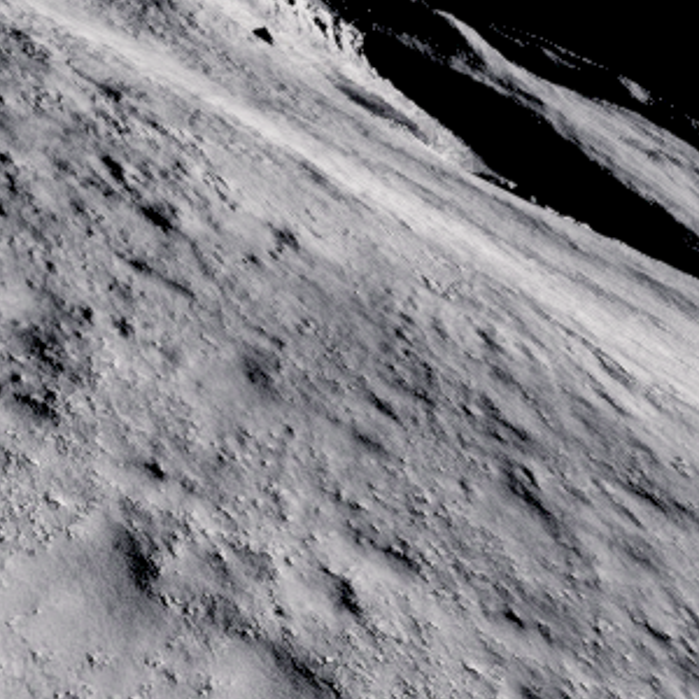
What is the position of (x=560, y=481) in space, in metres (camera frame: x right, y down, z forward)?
(3.30, 2.04, 11.24)

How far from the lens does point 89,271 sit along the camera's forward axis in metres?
11.1

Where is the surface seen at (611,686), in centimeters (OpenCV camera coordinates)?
(278, 354, 756)

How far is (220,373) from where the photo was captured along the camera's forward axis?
10.1m

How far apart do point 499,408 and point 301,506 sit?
18.1 feet

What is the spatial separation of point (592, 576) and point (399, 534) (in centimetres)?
276

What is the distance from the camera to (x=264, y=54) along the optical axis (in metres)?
71.9

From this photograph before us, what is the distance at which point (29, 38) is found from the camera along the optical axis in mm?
21847

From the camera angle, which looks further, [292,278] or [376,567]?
[292,278]

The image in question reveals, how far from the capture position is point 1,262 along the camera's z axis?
1033 cm

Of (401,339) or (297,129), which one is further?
(297,129)

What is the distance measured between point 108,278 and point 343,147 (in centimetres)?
3573

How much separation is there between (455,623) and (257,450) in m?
2.99

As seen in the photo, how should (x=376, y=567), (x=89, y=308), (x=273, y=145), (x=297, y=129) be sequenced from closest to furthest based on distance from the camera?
(x=376, y=567) → (x=89, y=308) → (x=273, y=145) → (x=297, y=129)

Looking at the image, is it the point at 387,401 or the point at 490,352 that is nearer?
the point at 387,401

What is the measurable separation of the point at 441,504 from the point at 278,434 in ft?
7.31

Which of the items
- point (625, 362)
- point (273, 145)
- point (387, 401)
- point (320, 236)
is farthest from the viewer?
point (273, 145)

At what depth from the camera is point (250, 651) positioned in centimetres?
626

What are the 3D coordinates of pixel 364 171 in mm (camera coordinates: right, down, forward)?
(960, -9084, 38077)

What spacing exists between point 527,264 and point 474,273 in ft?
47.3

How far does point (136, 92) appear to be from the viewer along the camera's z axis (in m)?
22.2

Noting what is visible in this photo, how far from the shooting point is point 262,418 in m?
9.53

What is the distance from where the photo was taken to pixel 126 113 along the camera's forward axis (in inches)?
767
